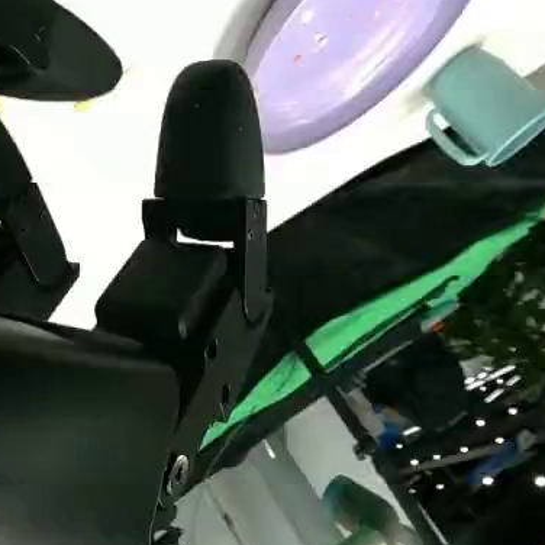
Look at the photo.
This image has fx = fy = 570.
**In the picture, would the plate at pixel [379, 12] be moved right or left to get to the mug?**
right

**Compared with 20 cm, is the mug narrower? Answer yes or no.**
yes

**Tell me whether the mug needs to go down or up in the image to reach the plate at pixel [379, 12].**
up

